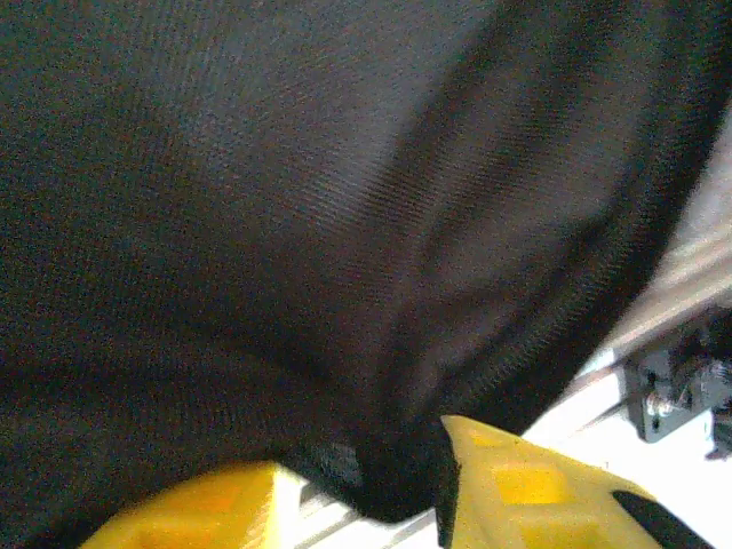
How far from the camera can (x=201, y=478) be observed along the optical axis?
0.070 metres

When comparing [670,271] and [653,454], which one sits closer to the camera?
[670,271]

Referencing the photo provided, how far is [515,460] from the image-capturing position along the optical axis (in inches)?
2.83

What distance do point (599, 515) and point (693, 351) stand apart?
289 millimetres

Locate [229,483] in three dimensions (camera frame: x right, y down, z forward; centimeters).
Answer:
(-2.0, 3.2, 6.9)

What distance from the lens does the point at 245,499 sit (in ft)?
0.204

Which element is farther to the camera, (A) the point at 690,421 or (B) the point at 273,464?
(A) the point at 690,421

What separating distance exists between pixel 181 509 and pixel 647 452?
0.329m

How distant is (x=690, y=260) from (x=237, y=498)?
298 mm

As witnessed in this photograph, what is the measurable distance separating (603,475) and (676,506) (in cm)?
34.8

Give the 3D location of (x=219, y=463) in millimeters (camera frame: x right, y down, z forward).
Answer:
(-23, 31, 73)

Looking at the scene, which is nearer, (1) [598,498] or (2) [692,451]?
(1) [598,498]

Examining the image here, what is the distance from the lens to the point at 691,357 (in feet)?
0.924

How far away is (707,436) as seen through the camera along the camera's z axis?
315 mm

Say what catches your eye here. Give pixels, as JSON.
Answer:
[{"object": "backpack", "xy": [287, 206]}]

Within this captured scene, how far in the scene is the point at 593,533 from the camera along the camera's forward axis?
0.055 meters

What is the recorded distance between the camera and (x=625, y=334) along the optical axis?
26.0 centimetres

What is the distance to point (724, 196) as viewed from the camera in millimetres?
261
